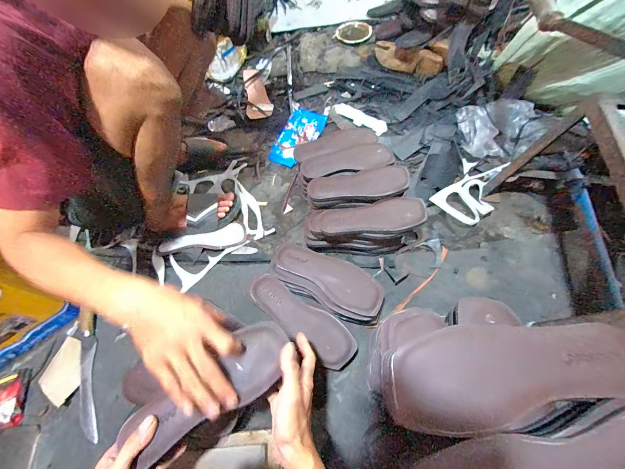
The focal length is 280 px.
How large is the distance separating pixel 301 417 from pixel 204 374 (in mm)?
129

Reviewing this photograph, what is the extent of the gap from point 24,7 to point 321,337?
635 millimetres

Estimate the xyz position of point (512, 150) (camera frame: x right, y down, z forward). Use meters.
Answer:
(0.586, -0.246, 0.808)

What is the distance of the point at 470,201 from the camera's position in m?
0.732

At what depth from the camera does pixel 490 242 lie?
2.244ft

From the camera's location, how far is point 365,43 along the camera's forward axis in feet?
3.368

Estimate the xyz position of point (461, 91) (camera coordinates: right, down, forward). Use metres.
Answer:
(0.448, -0.429, 0.827)

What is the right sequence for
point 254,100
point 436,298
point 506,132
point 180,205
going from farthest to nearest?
point 254,100 → point 506,132 → point 180,205 → point 436,298

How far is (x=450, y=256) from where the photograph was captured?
0.669 m

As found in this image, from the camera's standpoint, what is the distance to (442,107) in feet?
2.793

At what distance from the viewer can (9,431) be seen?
536mm

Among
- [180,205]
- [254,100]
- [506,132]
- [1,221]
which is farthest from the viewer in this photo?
[254,100]

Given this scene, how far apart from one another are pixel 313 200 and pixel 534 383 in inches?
19.65

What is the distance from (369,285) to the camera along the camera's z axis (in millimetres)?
559

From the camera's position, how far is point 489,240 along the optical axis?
687mm

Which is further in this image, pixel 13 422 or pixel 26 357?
pixel 26 357

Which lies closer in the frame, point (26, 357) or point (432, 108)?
point (26, 357)

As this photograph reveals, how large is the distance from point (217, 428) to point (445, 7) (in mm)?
1247

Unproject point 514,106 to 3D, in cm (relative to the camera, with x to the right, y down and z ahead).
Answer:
(58.5, -36.9, 79.5)

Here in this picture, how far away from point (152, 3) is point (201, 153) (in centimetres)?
41.2

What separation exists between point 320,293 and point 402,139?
0.581m

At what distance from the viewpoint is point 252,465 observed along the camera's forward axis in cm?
45.3
